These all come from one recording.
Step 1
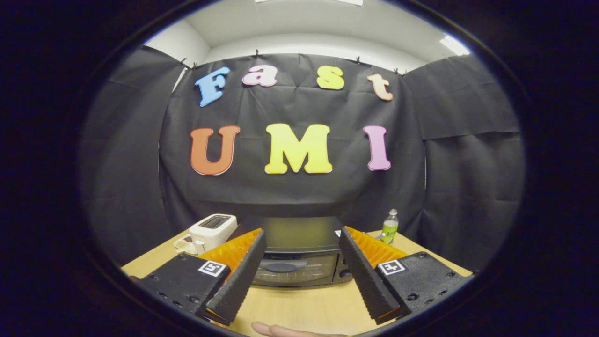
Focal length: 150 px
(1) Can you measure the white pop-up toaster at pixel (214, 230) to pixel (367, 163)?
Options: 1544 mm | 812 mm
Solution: 812 mm
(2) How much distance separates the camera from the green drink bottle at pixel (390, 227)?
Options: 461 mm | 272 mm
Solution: 461 mm
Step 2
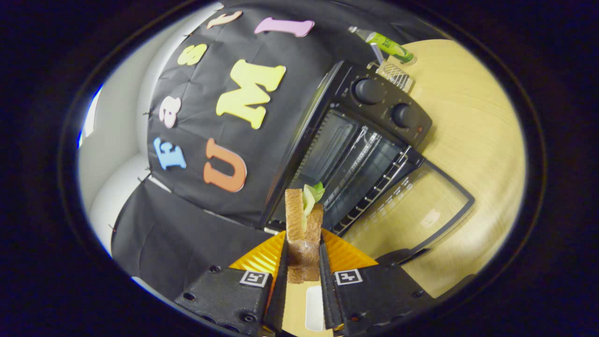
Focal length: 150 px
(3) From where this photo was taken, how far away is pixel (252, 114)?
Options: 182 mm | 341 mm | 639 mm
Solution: 639 mm
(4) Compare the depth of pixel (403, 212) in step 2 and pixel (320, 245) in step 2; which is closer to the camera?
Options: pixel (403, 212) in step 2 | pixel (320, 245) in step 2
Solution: pixel (320, 245) in step 2
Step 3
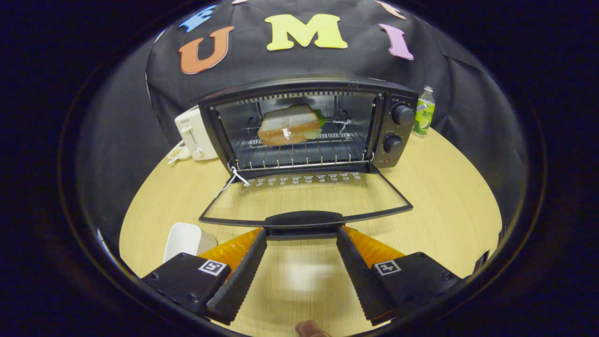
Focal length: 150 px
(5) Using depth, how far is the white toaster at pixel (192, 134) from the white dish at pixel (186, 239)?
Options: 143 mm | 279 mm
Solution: 279 mm
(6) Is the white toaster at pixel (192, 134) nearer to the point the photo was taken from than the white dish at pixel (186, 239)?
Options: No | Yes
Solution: No
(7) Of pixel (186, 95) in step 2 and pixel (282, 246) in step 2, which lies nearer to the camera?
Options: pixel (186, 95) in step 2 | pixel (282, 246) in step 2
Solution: pixel (282, 246) in step 2
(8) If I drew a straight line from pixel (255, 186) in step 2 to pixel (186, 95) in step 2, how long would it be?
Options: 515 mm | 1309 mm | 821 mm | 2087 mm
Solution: 821 mm
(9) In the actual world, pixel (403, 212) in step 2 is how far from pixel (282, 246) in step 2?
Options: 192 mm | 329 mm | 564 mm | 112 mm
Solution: 192 mm
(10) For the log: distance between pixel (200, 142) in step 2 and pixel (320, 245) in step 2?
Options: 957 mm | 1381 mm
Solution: 957 mm
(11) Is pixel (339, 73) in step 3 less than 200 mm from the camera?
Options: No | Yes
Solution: No
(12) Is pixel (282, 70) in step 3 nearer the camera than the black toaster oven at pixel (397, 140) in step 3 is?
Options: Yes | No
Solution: No
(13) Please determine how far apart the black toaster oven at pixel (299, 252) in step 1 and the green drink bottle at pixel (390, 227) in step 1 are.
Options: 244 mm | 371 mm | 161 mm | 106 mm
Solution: 371 mm
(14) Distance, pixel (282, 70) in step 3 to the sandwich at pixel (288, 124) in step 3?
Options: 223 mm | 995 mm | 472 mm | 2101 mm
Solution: 472 mm
